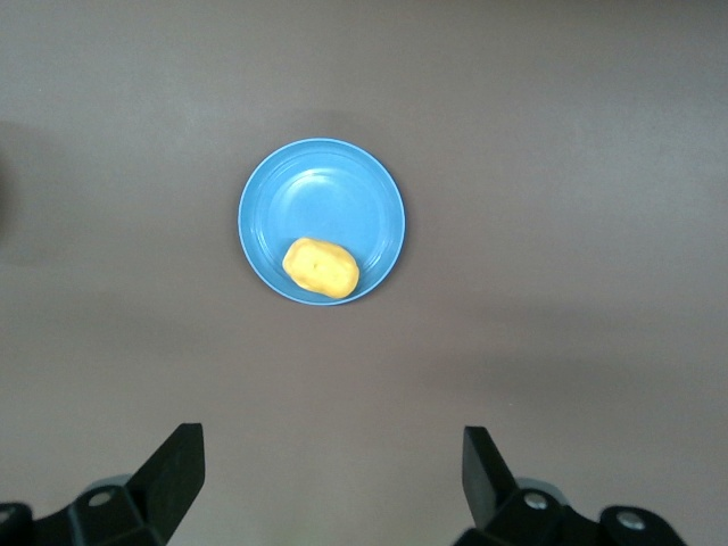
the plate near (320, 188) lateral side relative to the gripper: Left
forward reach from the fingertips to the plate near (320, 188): 15.3 inches
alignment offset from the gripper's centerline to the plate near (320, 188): Left by 1.7 inches; up by 4.8 inches
